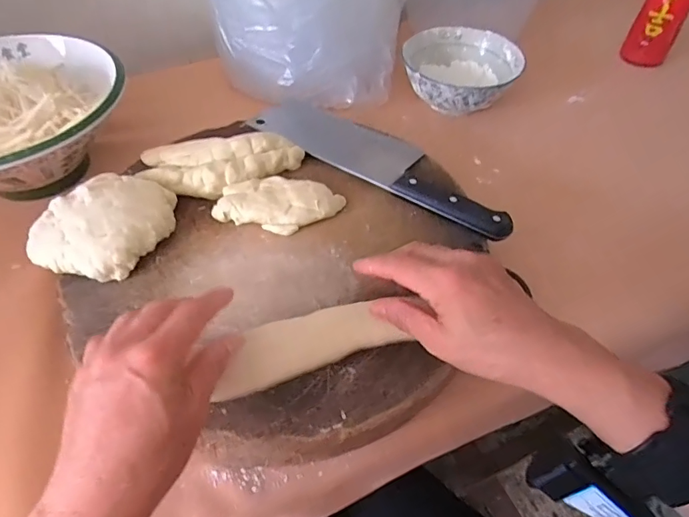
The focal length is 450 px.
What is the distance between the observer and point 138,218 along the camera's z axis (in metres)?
0.373

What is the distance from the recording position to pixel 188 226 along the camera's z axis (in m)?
0.409

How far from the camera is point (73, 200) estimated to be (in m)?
0.378

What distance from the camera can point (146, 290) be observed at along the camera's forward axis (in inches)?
14.37

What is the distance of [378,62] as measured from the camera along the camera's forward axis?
0.583m

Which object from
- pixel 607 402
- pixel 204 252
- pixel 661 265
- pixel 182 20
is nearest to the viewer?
pixel 607 402

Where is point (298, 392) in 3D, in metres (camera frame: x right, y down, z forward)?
(-0.032, 0.092, 0.312)

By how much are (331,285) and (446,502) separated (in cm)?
30.5

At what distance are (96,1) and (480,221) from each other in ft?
1.957

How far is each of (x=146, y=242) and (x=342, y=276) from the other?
0.533 feet

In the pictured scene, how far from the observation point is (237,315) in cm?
35.0

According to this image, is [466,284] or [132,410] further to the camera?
[466,284]

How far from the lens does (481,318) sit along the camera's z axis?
0.875 feet

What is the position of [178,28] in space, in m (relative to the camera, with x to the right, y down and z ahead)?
(-0.241, -0.335, 0.661)

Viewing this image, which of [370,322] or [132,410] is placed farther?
[370,322]

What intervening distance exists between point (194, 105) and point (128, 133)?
99 mm

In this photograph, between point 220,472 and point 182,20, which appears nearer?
point 220,472

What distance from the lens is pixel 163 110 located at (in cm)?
63.6

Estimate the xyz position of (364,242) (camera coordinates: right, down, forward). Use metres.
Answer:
(0.018, -0.014, 0.400)

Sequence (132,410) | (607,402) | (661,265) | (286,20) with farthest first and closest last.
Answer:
(286,20)
(661,265)
(607,402)
(132,410)

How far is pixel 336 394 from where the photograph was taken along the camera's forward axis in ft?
1.026

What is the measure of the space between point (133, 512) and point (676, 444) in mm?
275

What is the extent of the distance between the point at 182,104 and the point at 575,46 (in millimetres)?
634
